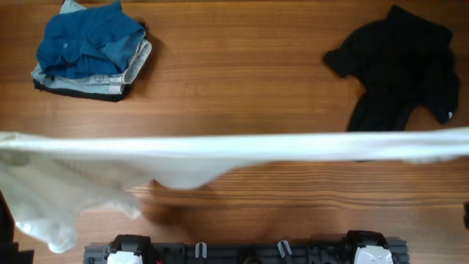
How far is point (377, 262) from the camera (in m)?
0.63
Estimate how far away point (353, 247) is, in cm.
69.7
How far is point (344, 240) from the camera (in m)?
0.71
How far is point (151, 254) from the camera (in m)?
0.71
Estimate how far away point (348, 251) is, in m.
0.71
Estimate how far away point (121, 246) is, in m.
0.68
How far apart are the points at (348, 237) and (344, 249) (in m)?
0.03
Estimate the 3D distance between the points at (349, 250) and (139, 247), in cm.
43.6
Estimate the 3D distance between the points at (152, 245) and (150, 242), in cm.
1.6
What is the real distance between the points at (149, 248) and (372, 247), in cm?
45.6
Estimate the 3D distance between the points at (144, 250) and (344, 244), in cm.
42.0
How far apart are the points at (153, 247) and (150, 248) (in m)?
0.02
